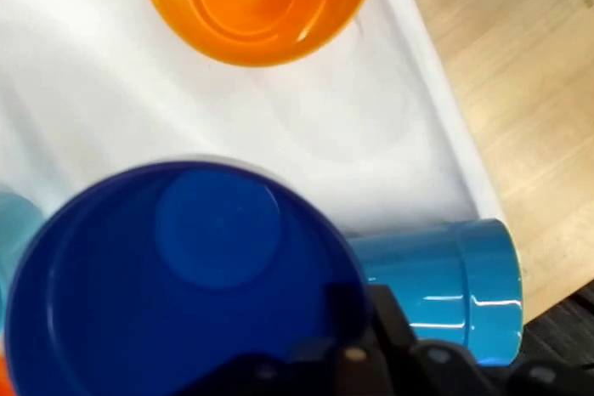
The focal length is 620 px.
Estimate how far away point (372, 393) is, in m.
0.110
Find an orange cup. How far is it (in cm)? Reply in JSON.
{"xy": [256, 8], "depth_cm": 36.0}
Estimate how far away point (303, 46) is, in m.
0.347
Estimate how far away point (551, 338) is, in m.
1.568
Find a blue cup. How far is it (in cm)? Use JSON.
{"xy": [444, 267], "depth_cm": 34.7}
